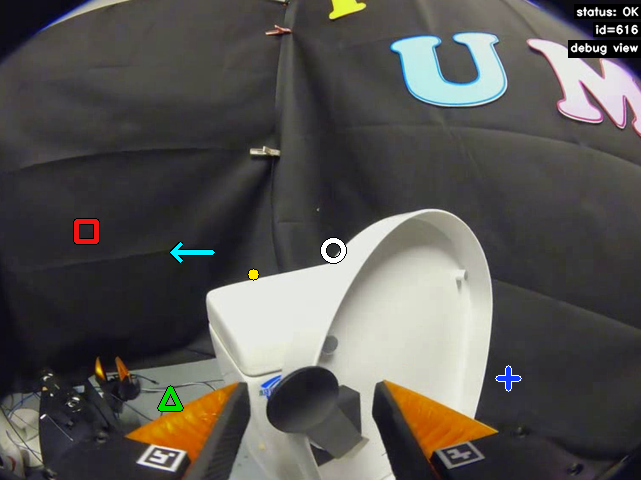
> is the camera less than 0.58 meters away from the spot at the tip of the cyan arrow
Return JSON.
{"result": false}
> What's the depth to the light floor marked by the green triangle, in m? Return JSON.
{"result_m": 0.774}
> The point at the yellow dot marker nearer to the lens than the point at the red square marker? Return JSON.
{"result": false}
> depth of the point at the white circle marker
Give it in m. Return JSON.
{"result_m": 0.990}
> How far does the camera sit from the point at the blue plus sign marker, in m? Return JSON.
{"result_m": 0.499}
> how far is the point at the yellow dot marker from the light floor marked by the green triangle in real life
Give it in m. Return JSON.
{"result_m": 0.660}
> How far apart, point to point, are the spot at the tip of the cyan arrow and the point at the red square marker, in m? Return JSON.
{"result_m": 0.313}
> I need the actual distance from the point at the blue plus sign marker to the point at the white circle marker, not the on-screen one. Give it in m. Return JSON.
{"result_m": 0.736}
